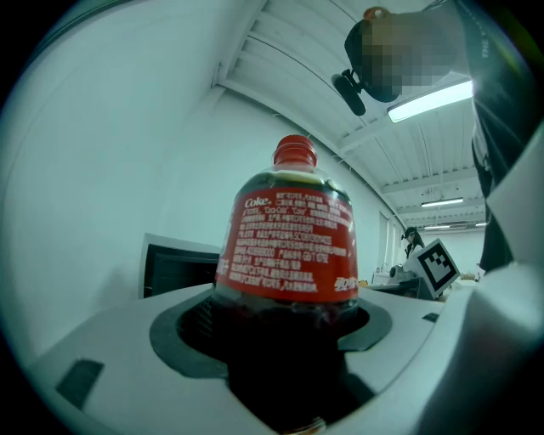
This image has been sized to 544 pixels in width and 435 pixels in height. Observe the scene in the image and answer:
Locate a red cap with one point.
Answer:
[295, 154]

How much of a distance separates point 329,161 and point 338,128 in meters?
0.533

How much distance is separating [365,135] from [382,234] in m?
2.575

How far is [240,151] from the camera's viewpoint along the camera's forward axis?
1.191 m

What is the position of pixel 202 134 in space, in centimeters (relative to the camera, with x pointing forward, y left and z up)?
(101.1, 67.2, 79.8)

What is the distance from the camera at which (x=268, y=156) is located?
1335mm

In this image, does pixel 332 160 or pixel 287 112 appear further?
pixel 332 160

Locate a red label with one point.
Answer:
(289, 242)

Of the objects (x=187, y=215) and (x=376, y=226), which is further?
(x=376, y=226)

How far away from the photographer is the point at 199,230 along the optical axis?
0.961 metres

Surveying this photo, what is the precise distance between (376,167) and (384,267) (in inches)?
97.99

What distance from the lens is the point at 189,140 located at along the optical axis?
3.089 feet

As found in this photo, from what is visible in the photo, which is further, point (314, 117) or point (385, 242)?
point (385, 242)

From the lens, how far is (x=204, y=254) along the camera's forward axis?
0.364 m

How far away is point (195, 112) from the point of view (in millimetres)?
951

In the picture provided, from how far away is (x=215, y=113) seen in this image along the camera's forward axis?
1083 mm

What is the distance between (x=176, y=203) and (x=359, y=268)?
2.839 meters

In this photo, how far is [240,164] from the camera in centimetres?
118.0

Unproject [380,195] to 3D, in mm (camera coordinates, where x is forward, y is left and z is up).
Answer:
(2633, -2679, 551)
